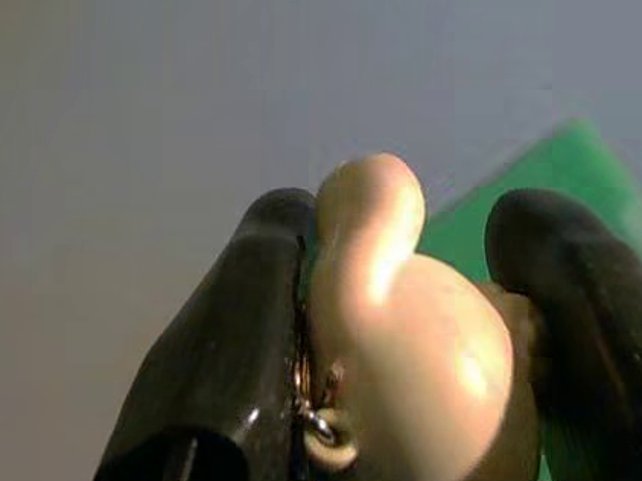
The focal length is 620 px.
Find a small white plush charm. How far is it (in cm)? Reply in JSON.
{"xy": [429, 410], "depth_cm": 6.1}
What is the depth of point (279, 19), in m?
0.434
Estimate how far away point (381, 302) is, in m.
0.068
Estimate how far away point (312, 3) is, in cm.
43.1
